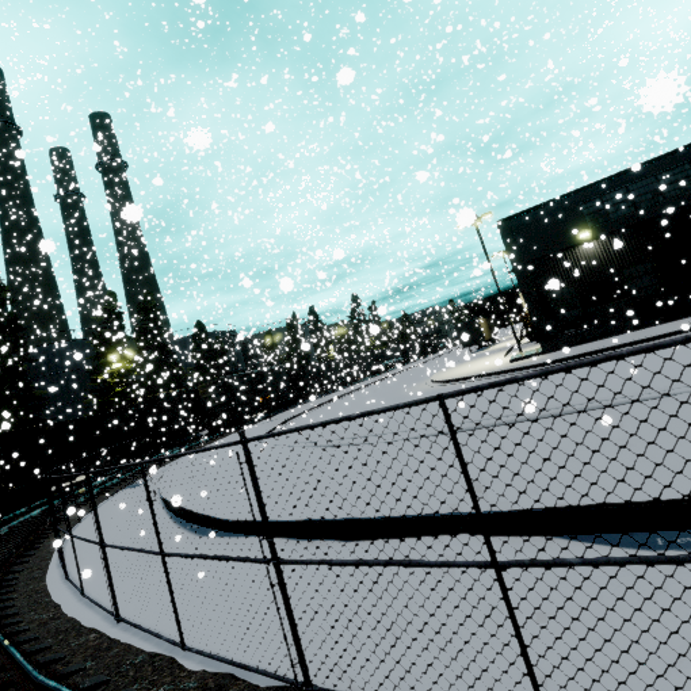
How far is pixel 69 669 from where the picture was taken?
494 cm

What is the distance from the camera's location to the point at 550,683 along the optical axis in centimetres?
317

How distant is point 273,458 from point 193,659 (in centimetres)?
1126

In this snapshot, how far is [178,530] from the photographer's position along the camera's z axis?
38.4 ft

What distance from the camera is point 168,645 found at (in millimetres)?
5172

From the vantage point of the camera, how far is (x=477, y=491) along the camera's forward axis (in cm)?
668

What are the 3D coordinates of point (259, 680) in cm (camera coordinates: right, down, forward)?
(-78, 298, 406)

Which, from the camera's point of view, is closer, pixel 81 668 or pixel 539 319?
pixel 81 668

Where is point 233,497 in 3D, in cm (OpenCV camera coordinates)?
(-287, 386, 1123)

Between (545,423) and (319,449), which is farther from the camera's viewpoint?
(319,449)

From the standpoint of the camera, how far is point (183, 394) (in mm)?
40120

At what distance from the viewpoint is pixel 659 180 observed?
2167 cm

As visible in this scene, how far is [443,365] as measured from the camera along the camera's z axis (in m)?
48.0

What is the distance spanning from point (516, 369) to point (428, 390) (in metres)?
5.78

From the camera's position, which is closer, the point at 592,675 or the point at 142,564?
the point at 592,675

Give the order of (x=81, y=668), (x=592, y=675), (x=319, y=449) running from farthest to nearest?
1. (x=319, y=449)
2. (x=81, y=668)
3. (x=592, y=675)

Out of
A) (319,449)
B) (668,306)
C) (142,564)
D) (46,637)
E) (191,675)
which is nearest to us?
(191,675)

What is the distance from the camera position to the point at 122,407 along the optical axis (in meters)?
40.5

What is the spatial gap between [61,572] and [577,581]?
10.4m

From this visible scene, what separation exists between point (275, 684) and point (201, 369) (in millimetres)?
55568

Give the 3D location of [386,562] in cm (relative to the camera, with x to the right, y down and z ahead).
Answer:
(28, 151, 314)

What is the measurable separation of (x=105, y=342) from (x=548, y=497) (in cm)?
4267

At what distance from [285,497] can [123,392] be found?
37171mm
